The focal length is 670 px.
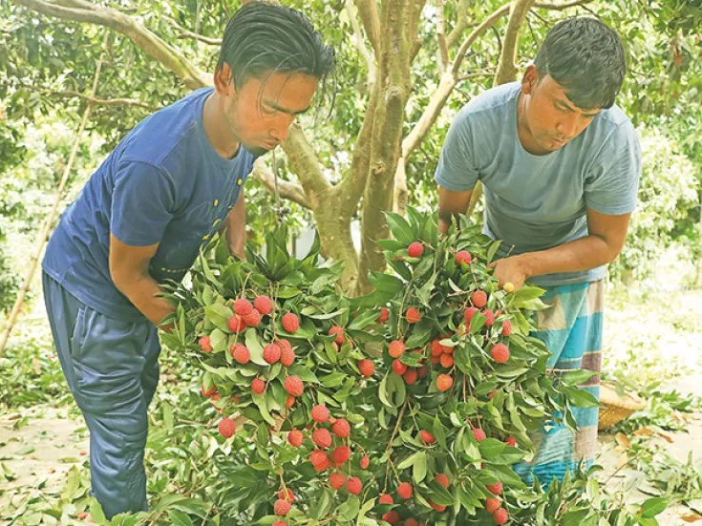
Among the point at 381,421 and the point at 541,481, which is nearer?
the point at 381,421

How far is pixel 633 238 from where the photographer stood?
24.4 feet

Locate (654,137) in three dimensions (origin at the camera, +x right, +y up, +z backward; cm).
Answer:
(356, 147, -768)

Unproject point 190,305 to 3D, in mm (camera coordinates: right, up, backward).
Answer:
(-321, -86, -1358)

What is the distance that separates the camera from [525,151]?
4.97 feet

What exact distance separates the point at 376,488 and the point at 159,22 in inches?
97.5

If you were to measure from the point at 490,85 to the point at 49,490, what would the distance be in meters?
2.93

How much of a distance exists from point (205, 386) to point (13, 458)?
7.14 ft

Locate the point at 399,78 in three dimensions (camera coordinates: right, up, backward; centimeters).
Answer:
(14, 54, -194)

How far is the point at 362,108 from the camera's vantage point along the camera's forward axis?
4322mm

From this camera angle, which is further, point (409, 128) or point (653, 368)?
point (653, 368)

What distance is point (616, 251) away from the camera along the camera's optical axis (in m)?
1.57

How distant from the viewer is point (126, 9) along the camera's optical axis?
129 inches

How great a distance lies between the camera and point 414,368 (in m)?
1.40

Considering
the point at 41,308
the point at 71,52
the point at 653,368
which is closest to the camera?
the point at 71,52

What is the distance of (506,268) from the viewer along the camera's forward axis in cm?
145

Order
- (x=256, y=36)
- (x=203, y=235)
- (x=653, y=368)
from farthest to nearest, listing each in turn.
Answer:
(x=653, y=368), (x=203, y=235), (x=256, y=36)

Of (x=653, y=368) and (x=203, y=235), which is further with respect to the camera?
(x=653, y=368)

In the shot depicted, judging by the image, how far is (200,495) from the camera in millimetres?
1654

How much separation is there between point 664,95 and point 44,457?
9.61 feet

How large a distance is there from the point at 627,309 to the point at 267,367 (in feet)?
22.7

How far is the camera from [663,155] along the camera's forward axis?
25.0 ft

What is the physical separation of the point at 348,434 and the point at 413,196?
2848mm
